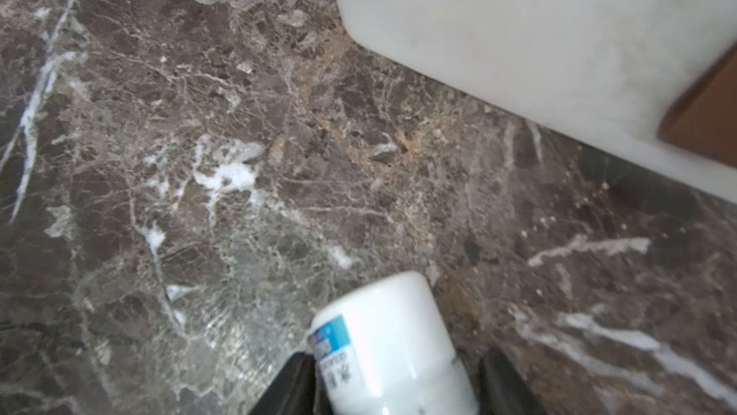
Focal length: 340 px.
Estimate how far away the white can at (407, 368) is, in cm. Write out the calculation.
Real size ≈ 3.2 cm
Edges: (329, 399), (454, 350)
Size in the image = √((454 − 329)² + (399 − 350)²) = 134 px
Distance from the camera = focal length × real size ÷ size in the image = 340 × 3.2 ÷ 134 = 8.1 cm
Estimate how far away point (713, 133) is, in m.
0.08
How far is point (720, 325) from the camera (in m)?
0.10
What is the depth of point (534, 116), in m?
0.12
